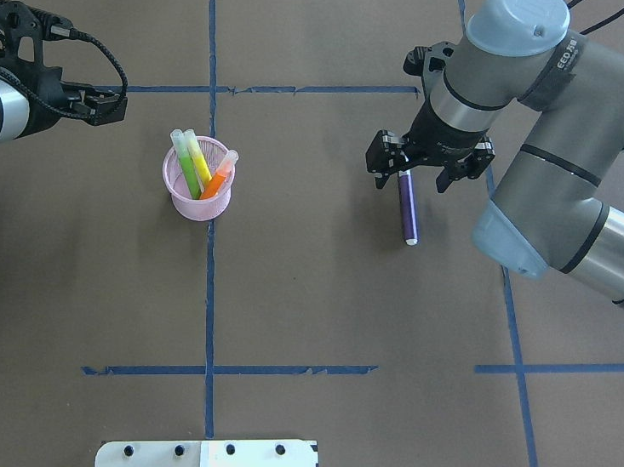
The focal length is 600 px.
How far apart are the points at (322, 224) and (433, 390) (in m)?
0.250
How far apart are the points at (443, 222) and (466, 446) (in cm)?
28.2
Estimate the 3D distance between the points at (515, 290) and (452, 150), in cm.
25.1
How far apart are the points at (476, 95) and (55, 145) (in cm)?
56.5
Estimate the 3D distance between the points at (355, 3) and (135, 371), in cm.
64.1
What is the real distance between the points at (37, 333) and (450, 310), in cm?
54.2
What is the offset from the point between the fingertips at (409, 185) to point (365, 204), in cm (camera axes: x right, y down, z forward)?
-5.4, 2.8, 2.3
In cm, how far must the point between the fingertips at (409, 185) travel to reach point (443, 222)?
7.6
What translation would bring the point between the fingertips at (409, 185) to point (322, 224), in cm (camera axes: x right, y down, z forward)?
-11.7, 5.6, 1.2
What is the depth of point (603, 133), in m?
0.530
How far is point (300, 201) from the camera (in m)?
0.836
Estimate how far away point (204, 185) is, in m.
0.774
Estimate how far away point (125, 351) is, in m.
0.763
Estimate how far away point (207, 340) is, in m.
0.769
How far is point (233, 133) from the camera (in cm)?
87.0
